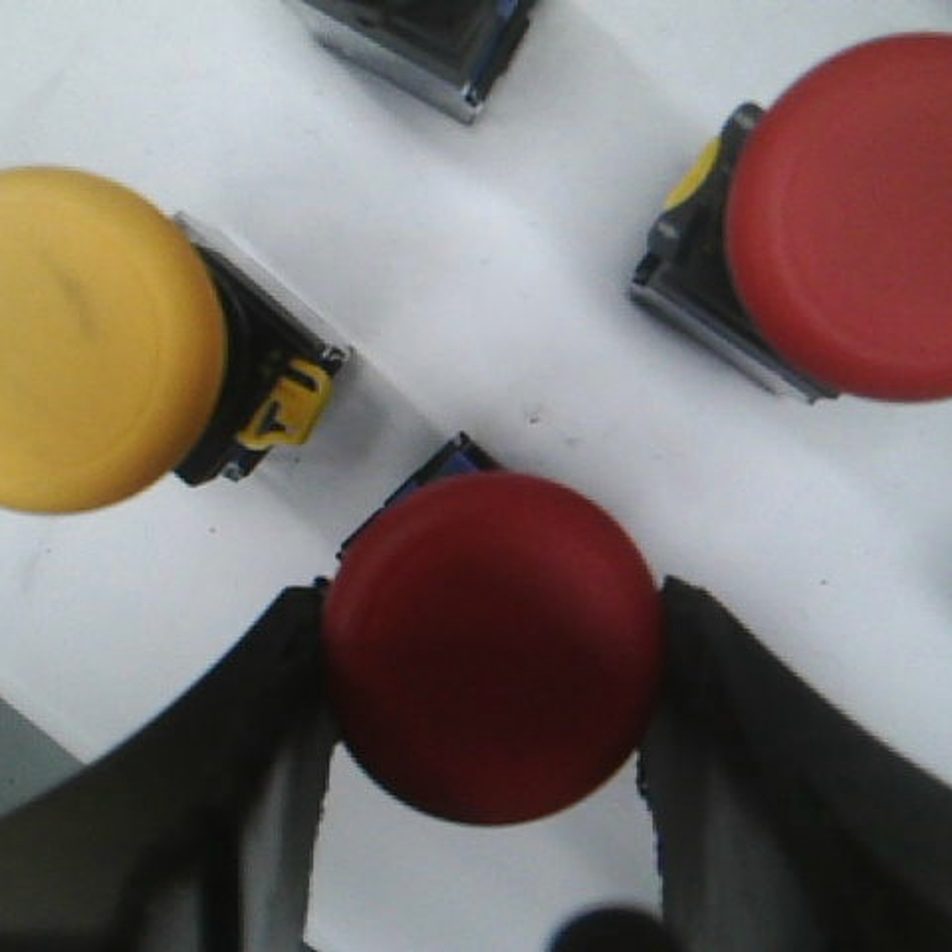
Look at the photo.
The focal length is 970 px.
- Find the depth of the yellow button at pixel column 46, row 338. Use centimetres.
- ~10.6 cm
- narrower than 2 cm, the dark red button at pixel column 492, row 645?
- no
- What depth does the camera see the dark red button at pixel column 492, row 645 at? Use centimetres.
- ~10.7 cm
